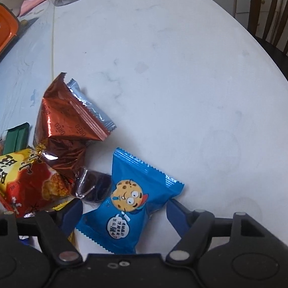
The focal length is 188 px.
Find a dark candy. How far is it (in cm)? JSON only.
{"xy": [92, 185], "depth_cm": 17.0}
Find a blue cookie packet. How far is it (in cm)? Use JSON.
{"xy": [128, 203], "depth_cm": 14.8}
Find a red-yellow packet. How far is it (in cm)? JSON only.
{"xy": [27, 181], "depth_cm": 16.4}
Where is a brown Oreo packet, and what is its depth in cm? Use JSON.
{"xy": [66, 120], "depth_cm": 15.4}
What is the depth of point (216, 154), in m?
0.17
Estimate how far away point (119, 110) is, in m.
0.21
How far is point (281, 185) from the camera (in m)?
0.14
